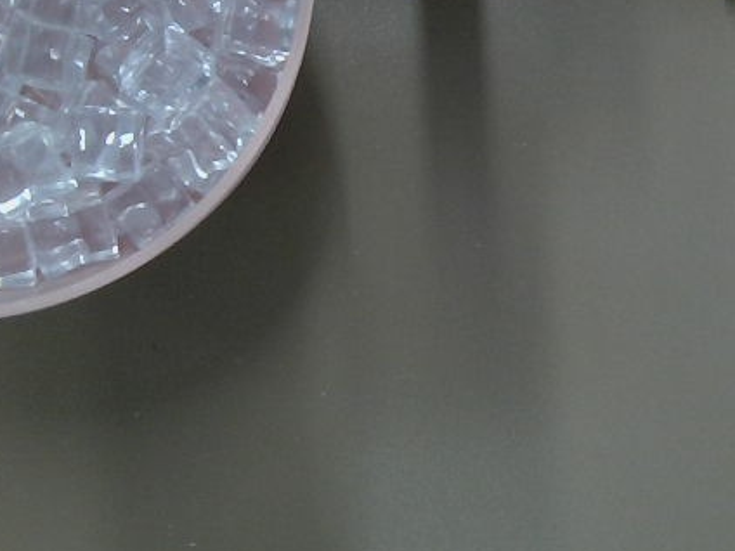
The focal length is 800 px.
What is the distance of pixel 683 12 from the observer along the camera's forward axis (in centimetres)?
30.9

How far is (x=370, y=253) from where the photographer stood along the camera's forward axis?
12.55 inches

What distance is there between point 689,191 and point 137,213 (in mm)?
208

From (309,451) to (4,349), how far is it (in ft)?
0.41

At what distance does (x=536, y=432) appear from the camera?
317 mm

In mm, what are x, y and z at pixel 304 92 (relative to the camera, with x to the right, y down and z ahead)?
(-25, -73, 319)

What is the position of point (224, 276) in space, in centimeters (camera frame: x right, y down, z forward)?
(-5.6, 0.0, 32.2)

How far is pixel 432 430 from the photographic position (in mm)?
320

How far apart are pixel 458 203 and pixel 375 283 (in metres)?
0.05

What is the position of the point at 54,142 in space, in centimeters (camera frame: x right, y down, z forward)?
(-9.9, -4.3, 26.3)

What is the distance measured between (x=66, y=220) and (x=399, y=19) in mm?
147

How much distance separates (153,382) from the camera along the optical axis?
0.33 m

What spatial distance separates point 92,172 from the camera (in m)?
0.26

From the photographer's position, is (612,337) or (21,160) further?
(612,337)

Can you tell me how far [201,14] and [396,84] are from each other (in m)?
0.09

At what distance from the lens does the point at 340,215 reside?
0.32 metres

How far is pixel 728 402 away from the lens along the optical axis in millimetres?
313

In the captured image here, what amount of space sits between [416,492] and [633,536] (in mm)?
88

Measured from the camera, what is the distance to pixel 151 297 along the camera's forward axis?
1.062 ft

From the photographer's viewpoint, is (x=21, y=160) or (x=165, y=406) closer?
(x=21, y=160)

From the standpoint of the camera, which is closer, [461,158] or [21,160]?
[21,160]
